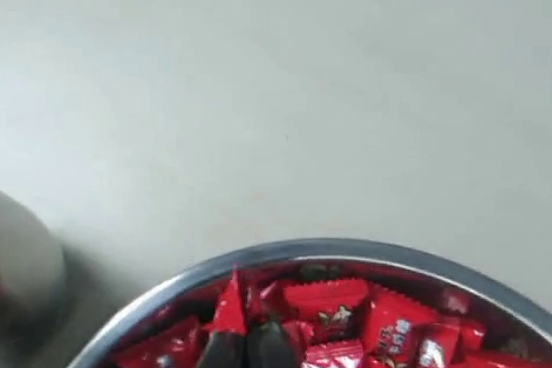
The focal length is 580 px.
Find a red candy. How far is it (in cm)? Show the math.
Location: (325, 304)
Edge pixels: (324, 281), (332, 340)
Size in pixels = √((332 - 324)² + (340 - 281)²) = 60 px
Actual size ≈ 2.2 cm
Depth = focal length × actual size / size in pixels = 580 × 2.2 / 60 = 21.3 cm
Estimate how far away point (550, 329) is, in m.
0.189
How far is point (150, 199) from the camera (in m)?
0.249
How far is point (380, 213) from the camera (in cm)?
24.1
